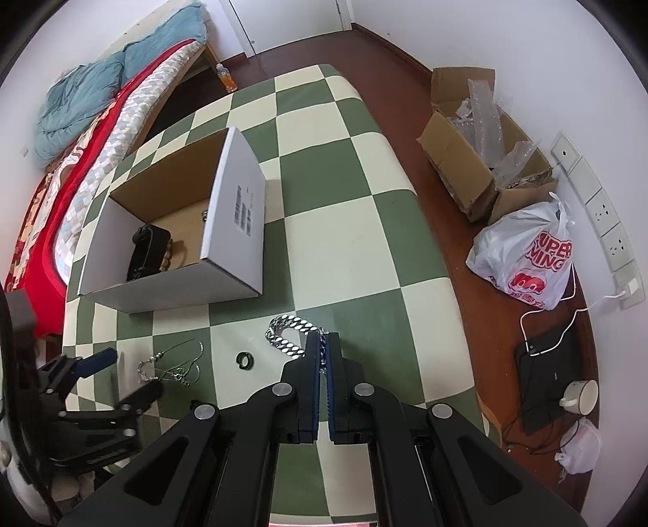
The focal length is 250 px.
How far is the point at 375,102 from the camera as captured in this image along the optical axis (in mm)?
883

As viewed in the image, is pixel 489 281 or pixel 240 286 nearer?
pixel 240 286

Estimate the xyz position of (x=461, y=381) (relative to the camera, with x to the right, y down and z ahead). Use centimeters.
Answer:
(9.2, 7.0, 13.6)

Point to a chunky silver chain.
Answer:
[288, 333]

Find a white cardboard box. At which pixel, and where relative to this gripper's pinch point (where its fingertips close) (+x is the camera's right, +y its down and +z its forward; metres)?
(239, 211), offset (-0.058, -0.081, 0.033)

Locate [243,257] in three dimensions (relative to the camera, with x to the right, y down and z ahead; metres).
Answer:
(-0.053, -0.012, 0.161)

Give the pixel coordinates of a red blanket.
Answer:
(49,243)

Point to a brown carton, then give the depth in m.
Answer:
(478, 162), 0.456 m

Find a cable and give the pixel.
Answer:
(562, 336)

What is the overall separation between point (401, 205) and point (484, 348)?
521 mm

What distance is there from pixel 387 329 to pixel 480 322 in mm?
519

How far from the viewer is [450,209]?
0.65 metres

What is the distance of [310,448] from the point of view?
0.14 m

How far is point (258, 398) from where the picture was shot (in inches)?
2.84

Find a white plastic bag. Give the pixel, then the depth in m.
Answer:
(531, 260), 0.396 m

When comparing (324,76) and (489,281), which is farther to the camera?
(489,281)

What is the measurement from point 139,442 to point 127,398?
40mm

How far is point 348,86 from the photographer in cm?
26.5

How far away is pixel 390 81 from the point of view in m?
0.93

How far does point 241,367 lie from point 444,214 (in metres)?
0.68

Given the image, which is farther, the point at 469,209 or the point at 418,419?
the point at 469,209

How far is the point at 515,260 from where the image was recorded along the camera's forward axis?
0.43 metres

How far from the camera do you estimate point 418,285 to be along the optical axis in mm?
164
